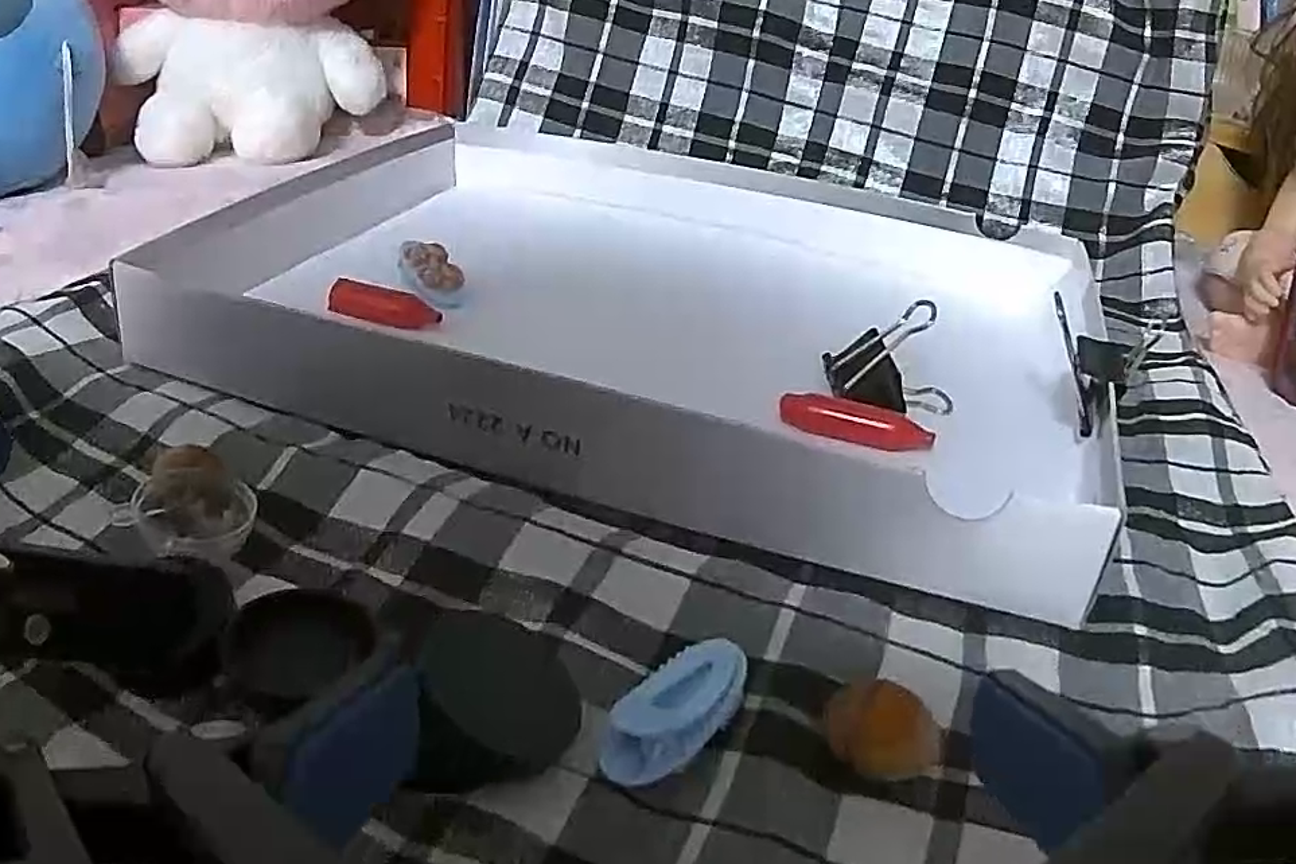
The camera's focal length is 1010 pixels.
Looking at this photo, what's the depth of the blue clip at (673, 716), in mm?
Roughly 183 mm
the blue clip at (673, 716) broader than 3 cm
No
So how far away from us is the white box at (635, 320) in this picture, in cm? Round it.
Roughly 35 cm
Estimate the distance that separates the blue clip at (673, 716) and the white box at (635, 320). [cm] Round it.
Roughly 20 cm
